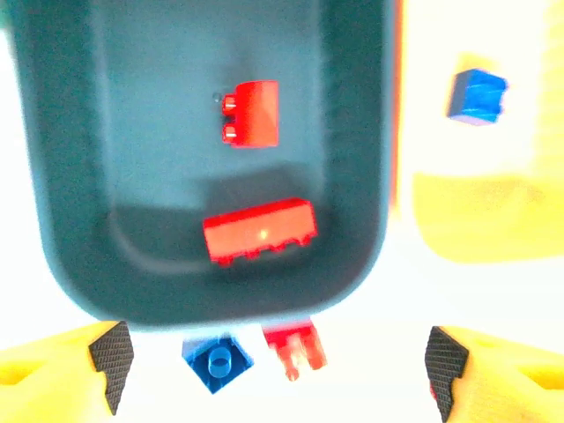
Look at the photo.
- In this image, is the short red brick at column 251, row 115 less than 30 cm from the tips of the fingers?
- Yes
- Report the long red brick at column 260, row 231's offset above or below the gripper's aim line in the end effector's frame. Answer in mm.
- The TCP, moving up or down in the gripper frame to center on the long red brick at column 260, row 231, needs to go 23 mm down.
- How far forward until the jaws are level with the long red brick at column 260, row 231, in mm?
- The approach depth from the fingertips to the long red brick at column 260, row 231 is about 104 mm.
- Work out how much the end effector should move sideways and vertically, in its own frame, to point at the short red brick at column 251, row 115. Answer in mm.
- To center the short red brick at column 251, row 115 on the tool axis, the gripper moves 14 mm to the left and 40 mm up.
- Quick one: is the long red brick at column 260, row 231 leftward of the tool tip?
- Yes
